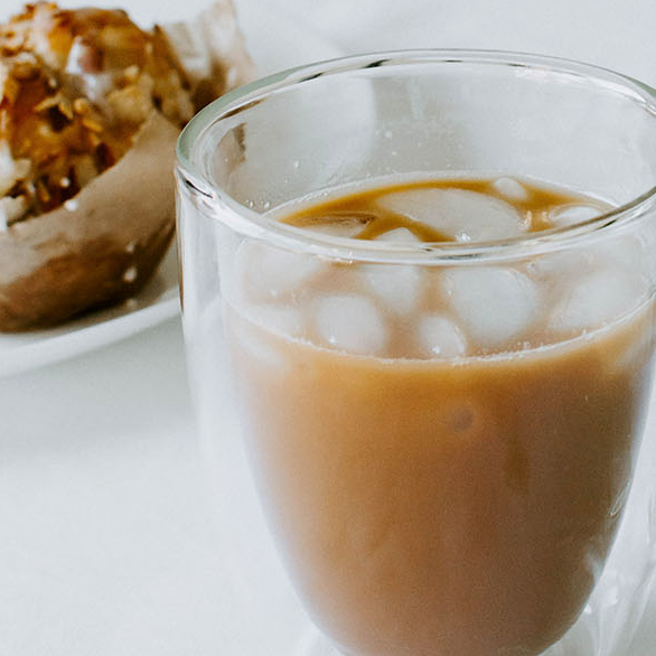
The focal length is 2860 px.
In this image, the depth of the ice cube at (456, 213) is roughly 55.9 centimeters.
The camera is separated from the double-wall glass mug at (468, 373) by 52.1 centimeters.
